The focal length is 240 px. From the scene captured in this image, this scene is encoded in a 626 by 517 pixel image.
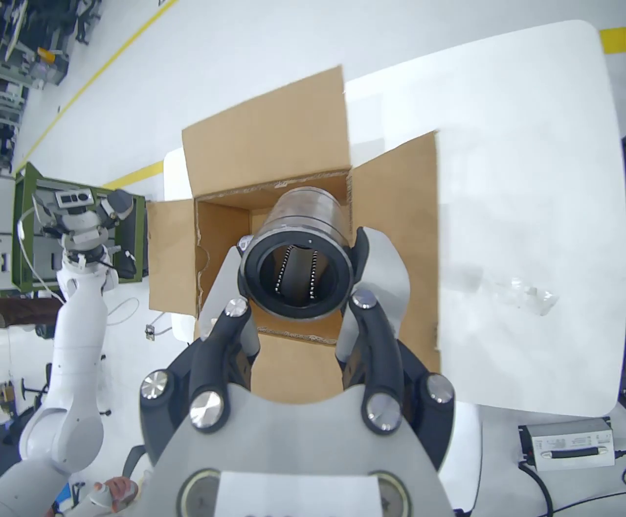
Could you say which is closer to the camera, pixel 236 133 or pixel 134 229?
pixel 236 133

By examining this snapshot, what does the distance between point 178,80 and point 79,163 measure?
1.755 metres

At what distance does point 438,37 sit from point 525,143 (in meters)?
1.000

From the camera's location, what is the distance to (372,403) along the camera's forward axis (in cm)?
5.7

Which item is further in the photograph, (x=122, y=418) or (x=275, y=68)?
(x=122, y=418)

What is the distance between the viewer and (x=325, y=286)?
0.109 metres

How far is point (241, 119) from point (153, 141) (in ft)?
6.535

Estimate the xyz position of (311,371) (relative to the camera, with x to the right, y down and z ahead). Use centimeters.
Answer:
(1.4, 16.5, 32.0)

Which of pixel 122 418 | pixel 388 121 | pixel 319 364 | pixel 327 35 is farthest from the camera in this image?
pixel 122 418

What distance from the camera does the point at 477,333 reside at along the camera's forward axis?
1.194 ft

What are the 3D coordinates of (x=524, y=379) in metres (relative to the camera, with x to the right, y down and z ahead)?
(0.351, 0.199, 0.333)

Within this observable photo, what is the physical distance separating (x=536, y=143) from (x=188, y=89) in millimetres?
2076

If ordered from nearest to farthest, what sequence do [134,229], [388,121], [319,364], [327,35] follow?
[319,364]
[388,121]
[327,35]
[134,229]

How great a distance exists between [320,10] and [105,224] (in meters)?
1.537

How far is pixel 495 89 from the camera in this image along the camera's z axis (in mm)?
334

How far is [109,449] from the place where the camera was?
6.788ft

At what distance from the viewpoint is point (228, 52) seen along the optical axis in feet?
4.861

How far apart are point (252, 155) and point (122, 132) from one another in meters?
2.521

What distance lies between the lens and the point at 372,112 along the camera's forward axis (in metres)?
0.430

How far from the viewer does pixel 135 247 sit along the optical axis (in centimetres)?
147.9

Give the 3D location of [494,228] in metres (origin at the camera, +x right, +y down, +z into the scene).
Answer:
(0.302, -0.037, 0.347)

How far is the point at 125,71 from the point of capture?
210.6 centimetres
